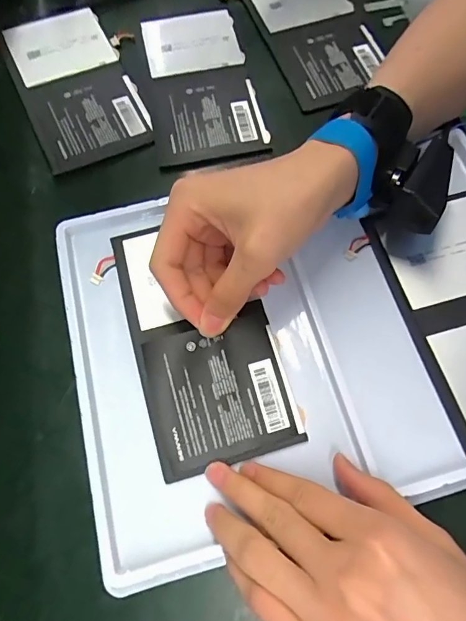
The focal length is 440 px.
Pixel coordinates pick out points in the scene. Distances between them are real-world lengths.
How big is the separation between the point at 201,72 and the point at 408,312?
0.266 m

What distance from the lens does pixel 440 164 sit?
28.4 centimetres

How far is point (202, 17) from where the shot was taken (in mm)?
399

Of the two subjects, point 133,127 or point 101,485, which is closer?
point 101,485

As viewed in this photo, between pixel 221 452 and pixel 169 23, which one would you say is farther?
pixel 169 23

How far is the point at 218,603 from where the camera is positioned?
0.242 meters

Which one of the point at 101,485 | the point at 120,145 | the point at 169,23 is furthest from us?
the point at 169,23

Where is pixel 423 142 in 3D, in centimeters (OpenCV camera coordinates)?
(14.8, -13.0, 33.6)

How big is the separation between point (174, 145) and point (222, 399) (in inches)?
8.12

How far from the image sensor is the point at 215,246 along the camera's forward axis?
0.291 meters

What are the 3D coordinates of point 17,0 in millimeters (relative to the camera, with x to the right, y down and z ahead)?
(-195, -279, 395)

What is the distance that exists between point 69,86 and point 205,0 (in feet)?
0.534

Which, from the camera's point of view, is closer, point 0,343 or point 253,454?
point 253,454

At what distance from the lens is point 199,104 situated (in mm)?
364

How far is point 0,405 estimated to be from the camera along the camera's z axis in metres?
0.287

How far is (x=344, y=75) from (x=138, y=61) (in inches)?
7.10

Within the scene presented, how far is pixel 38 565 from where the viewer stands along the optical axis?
251 mm

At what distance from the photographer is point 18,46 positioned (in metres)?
0.382

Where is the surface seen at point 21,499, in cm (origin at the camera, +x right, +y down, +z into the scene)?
(-12.6, 11.3, 26.7)

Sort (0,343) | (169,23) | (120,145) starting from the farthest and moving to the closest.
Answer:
(169,23) > (120,145) > (0,343)

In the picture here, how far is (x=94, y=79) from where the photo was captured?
0.375 m

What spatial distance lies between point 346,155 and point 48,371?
0.757 ft
